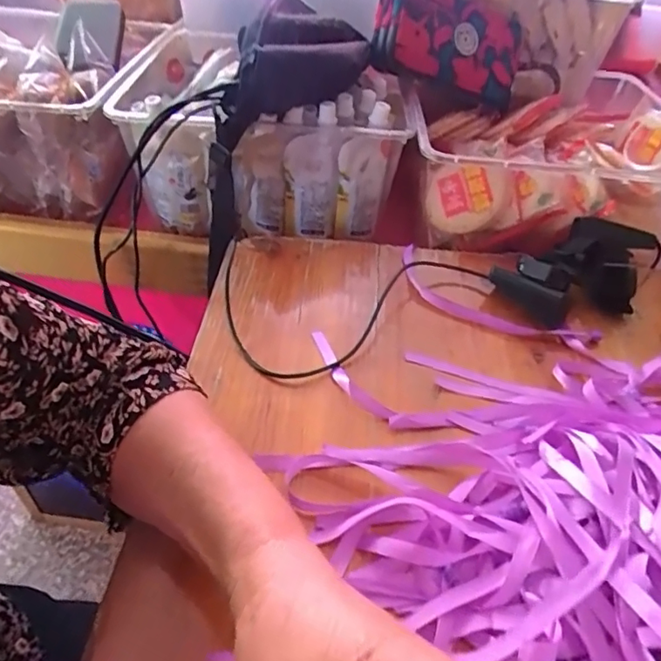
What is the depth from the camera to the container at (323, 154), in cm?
57.7
